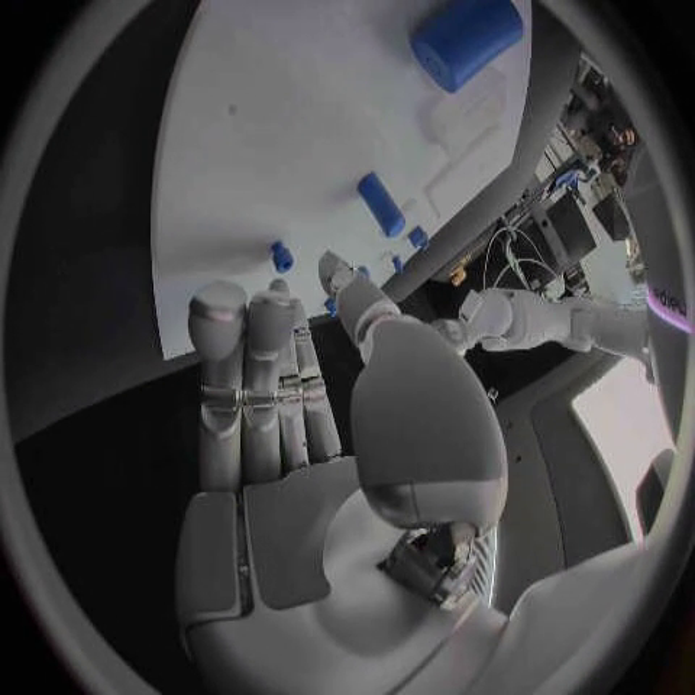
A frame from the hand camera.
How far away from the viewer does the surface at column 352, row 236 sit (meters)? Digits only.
0.186
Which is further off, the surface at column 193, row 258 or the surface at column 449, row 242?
surface at column 449, row 242
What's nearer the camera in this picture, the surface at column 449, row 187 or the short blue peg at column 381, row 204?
short blue peg at column 381, row 204
